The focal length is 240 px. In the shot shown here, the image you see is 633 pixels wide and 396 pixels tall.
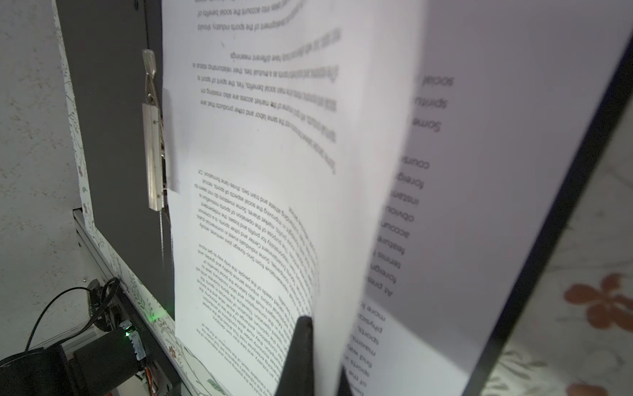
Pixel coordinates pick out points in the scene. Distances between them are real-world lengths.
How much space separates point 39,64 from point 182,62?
16.91 inches

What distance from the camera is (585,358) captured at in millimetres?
73

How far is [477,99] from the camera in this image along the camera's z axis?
7.2 cm

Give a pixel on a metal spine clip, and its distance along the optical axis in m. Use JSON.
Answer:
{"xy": [153, 151], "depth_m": 0.160}

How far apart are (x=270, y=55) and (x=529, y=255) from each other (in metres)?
0.12

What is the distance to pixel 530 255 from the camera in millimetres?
75

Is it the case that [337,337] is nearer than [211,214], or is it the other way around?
[337,337]

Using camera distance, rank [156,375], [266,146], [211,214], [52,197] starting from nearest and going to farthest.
[266,146] < [211,214] < [156,375] < [52,197]

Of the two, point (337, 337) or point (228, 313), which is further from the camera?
point (228, 313)

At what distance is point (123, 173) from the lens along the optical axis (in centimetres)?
26.0

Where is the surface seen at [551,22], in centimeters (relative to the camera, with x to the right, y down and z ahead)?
(6.0, -4.2, 6.1)

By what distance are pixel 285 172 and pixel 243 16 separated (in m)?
0.07

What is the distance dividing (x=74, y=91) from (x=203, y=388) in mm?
378

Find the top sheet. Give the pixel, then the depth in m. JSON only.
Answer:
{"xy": [307, 132], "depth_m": 0.105}

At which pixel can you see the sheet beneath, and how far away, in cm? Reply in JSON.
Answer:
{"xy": [476, 169], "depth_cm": 7.7}

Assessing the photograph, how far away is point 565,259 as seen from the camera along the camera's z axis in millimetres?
71

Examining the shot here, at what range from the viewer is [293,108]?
10.7 centimetres

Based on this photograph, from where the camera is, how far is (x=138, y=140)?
21.9cm

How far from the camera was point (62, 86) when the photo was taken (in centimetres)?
39.9

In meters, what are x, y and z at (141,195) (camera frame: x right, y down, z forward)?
(-0.177, -0.003, 0.242)
